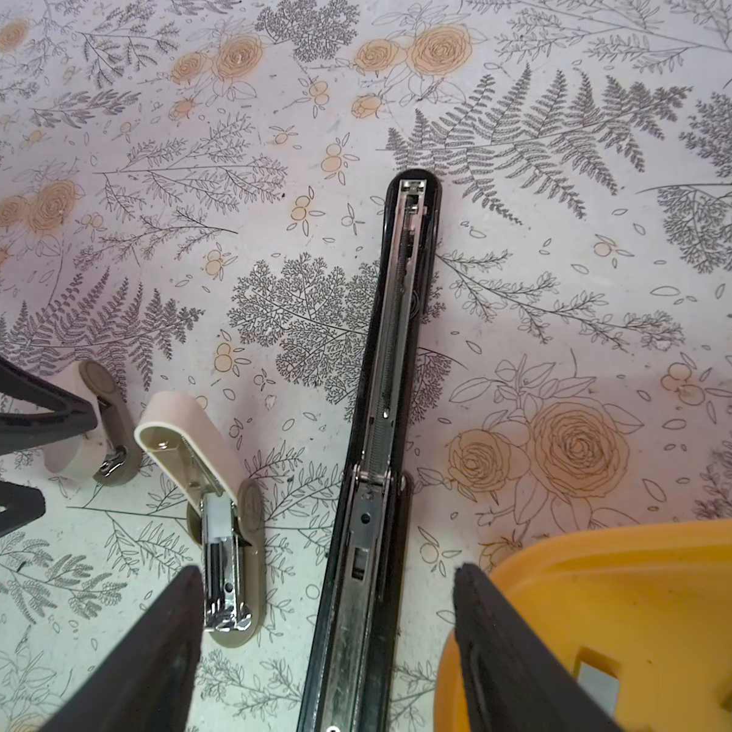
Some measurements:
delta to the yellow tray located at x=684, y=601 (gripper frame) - Right by 5 inches; down by 2 inches; forward by 1 inch.
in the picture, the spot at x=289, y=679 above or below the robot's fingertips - Below.
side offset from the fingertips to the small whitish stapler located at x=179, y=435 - Left by 2 inches.
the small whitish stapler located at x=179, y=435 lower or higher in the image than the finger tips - Higher.
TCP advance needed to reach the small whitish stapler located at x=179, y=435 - 3 inches.
